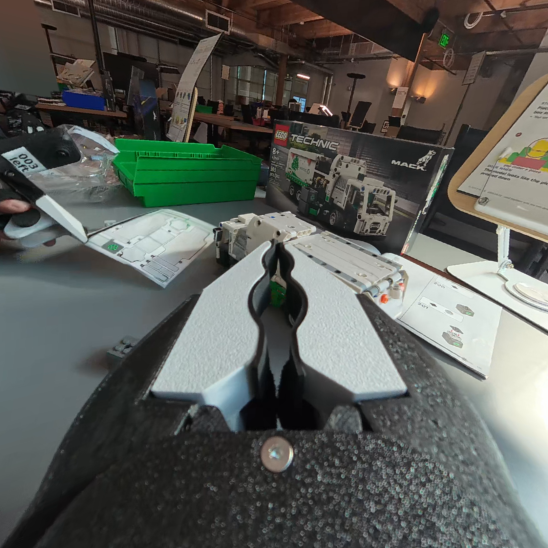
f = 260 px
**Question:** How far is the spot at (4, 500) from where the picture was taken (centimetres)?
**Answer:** 15 centimetres

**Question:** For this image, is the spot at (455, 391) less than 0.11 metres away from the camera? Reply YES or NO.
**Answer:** YES

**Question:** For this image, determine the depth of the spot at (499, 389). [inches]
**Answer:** 10 inches

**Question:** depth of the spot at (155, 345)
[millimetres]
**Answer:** 78 millimetres

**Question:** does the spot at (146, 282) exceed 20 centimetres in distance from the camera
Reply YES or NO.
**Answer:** YES

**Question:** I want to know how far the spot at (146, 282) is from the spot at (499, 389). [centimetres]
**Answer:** 40 centimetres

